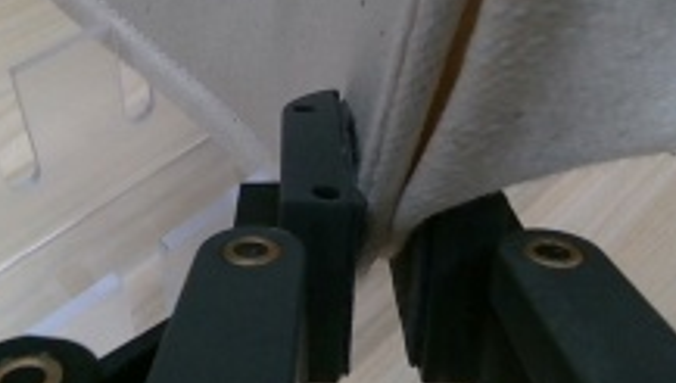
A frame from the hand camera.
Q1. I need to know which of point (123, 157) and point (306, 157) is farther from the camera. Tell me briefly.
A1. Probably point (123, 157).

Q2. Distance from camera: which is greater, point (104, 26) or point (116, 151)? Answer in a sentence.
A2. That's point (116, 151).

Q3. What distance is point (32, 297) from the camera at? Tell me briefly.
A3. Maybe 198 mm.

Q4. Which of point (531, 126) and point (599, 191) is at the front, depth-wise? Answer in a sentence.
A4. Point (531, 126) is closest.

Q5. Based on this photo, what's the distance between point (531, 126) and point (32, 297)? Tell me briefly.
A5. 169 mm

